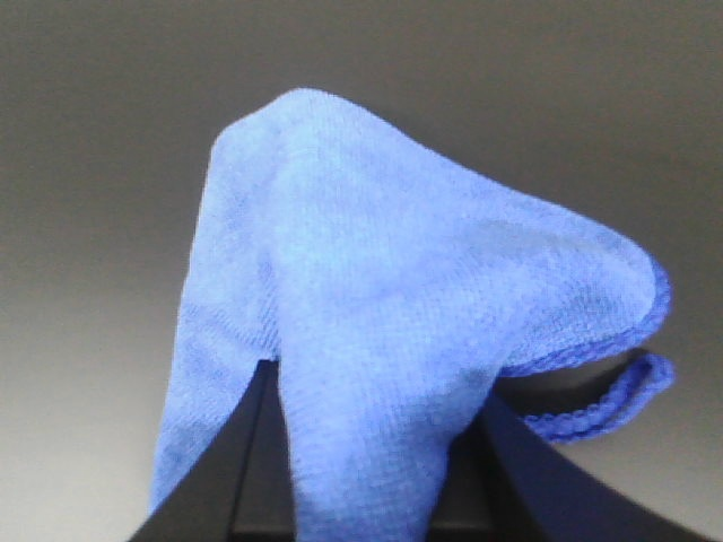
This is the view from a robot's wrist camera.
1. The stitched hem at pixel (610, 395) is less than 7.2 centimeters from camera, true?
no
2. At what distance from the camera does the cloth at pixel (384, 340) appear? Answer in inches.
About 4.1 inches.
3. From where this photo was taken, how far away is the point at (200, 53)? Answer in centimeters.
The point at (200, 53) sits about 14.7 centimeters away.
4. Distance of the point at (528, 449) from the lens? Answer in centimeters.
Its depth is about 8.3 centimeters.
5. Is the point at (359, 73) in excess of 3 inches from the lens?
yes
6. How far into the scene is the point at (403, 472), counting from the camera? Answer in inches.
The point at (403, 472) sits about 3.4 inches away.
